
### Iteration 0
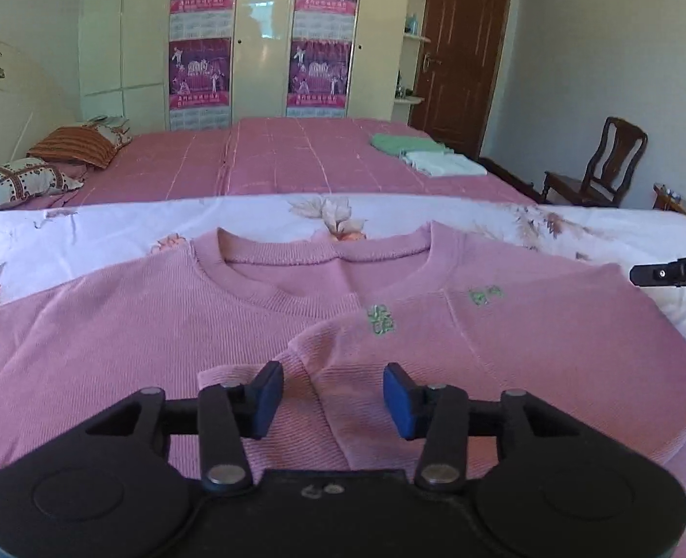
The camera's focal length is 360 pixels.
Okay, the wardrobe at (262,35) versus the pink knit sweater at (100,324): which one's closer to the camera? The pink knit sweater
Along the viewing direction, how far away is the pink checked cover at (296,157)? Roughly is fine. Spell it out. One thousand one hundred seventy-seven millimetres

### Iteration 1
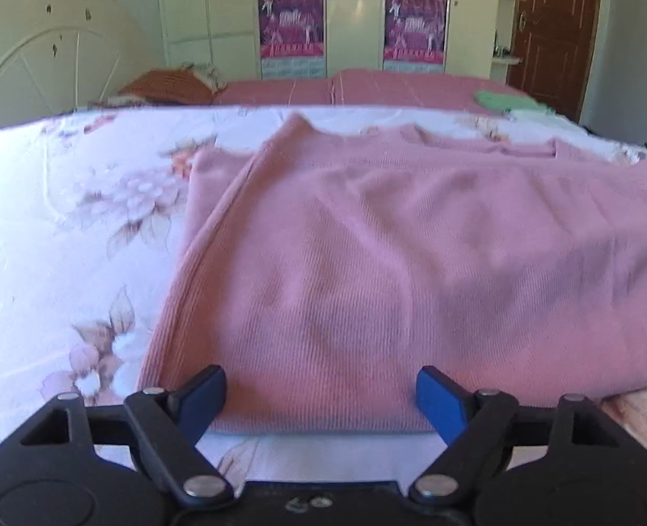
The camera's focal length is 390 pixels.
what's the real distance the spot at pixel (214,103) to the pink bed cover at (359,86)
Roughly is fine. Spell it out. Six hundred fourteen millimetres
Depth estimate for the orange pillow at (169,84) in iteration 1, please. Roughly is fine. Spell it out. One thousand four hundred nineteen millimetres
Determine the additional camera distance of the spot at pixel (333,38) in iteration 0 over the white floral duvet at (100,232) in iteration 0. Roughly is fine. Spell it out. One thousand six hundred eighty-two millimetres
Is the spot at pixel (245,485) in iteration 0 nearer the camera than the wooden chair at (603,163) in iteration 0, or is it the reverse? The spot at pixel (245,485) in iteration 0
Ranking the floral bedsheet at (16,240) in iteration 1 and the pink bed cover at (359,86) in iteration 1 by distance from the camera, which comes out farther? The pink bed cover
